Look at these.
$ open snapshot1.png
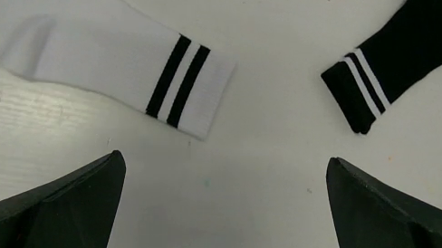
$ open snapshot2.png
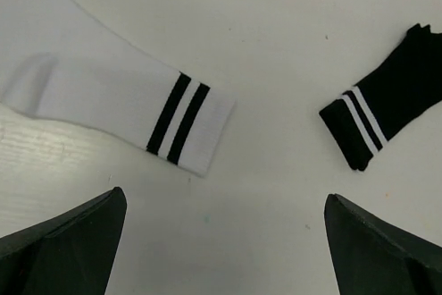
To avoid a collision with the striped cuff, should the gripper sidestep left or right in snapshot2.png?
left
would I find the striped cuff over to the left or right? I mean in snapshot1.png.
right
